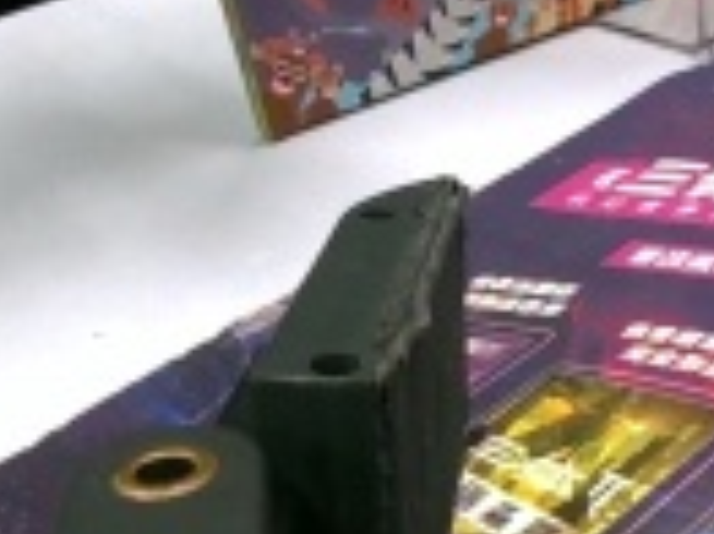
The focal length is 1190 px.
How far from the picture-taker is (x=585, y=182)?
26.0 centimetres

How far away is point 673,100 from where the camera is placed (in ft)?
0.94

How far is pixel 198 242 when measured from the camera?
34.6cm

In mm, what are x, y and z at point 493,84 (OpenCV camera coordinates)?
(47, -61, 394)

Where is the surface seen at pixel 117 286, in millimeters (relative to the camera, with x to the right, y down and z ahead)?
(-61, 5, 334)

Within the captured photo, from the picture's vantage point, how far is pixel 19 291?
13.48 inches

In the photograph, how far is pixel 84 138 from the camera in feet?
1.37

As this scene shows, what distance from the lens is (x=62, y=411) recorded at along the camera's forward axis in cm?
29.3

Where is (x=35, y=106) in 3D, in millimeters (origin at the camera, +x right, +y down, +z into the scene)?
(-109, -57, 446)

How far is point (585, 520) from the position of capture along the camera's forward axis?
17.4 cm

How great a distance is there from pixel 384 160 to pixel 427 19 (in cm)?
5.8

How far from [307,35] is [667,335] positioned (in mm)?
203

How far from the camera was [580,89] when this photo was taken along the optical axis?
1.235 ft

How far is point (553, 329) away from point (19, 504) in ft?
0.33

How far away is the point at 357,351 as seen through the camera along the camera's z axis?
0.260ft
